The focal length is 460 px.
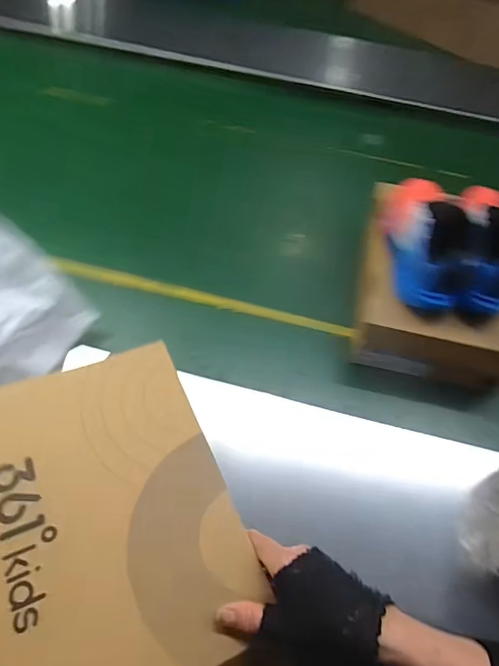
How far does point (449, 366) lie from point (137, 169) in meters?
0.57

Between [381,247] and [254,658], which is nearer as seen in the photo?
[254,658]

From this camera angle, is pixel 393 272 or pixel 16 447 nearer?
pixel 16 447

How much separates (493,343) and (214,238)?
1.498ft

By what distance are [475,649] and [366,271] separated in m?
0.52

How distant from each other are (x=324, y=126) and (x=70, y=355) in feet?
2.45

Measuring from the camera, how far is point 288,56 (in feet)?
6.96

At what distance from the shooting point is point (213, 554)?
0.39m

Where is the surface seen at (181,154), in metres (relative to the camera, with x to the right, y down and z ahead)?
(-0.110, -0.291, 0.748)

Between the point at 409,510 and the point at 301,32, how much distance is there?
2.21m

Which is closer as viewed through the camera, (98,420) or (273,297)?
(98,420)

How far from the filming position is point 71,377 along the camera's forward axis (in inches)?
17.94

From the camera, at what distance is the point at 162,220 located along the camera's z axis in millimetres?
761

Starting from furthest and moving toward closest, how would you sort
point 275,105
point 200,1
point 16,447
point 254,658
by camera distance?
point 200,1 > point 275,105 > point 16,447 > point 254,658

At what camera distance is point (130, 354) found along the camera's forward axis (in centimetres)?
48.5

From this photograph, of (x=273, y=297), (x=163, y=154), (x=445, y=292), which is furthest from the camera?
(x=273, y=297)

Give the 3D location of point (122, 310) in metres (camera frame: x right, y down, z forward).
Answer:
(-0.199, -0.034, 0.713)

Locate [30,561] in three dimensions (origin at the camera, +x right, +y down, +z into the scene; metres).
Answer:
(-0.177, 0.185, 0.366)

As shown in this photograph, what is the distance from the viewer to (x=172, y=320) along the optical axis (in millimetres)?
733

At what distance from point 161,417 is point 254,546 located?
0.494 ft

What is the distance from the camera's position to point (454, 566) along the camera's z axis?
0.60 metres

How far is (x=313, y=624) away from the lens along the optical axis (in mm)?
345

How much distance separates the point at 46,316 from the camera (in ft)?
2.10
